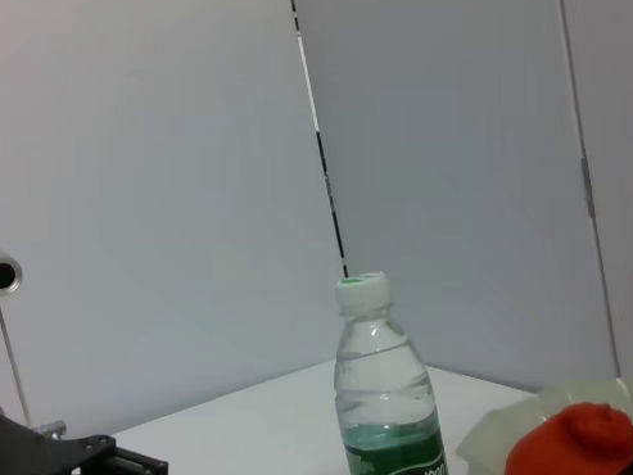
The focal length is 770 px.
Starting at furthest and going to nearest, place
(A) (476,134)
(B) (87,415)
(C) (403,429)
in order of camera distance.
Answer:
(B) (87,415), (A) (476,134), (C) (403,429)

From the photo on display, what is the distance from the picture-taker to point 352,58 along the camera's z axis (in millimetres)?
867

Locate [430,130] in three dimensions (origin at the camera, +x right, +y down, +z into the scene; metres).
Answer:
(0.113, -0.106, 0.776)

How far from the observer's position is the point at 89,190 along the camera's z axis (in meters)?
0.86

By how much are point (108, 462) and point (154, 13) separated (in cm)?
58.7

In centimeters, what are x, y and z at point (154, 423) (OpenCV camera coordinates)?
(-18.2, 20.9, 87.1)

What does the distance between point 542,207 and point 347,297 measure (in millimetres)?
286

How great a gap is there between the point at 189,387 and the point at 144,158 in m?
0.27

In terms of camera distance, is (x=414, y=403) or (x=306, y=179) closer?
(x=414, y=403)

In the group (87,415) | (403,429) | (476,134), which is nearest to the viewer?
(403,429)

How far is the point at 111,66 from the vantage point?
86.6cm

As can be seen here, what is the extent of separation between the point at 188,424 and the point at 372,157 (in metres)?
0.36

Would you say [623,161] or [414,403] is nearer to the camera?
[414,403]

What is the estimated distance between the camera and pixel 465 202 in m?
0.76

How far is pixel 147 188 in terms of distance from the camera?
34.89 inches

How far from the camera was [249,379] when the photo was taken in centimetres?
94.3

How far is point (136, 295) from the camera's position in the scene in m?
0.89

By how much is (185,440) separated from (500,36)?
0.49 metres

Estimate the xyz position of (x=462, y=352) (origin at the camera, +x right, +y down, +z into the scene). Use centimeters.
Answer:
(15.4, 12.1, 81.6)

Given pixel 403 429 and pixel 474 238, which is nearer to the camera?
pixel 403 429

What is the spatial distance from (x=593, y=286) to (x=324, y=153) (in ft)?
1.38

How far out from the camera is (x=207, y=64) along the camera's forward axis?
2.980 feet

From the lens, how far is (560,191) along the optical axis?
64.7 cm
